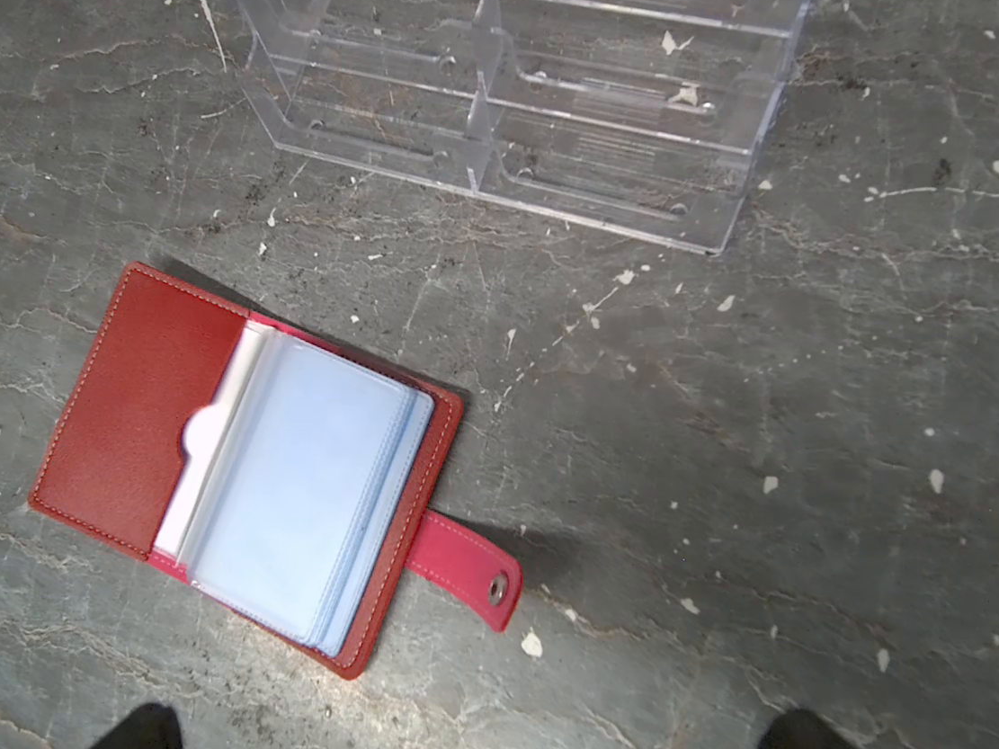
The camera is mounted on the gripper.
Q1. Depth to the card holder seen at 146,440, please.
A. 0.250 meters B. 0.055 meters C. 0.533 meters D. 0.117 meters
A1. A

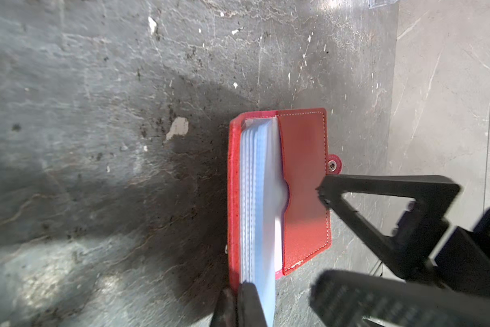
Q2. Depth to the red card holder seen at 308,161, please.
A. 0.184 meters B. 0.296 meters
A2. A

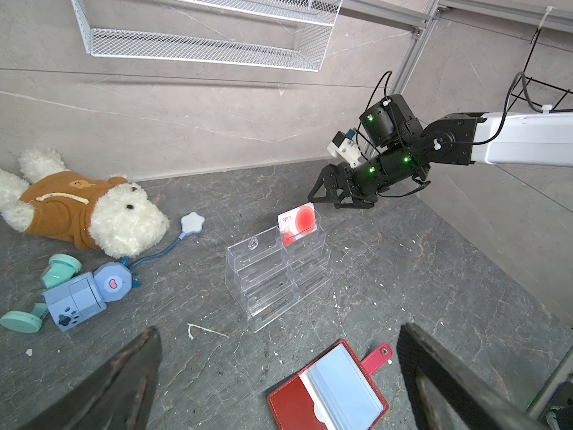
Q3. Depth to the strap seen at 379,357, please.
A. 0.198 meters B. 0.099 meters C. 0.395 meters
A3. C

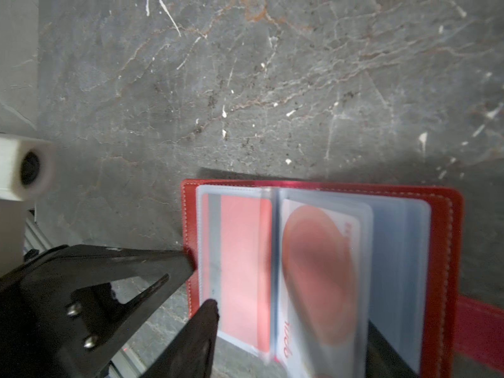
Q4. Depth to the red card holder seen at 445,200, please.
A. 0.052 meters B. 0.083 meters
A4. B

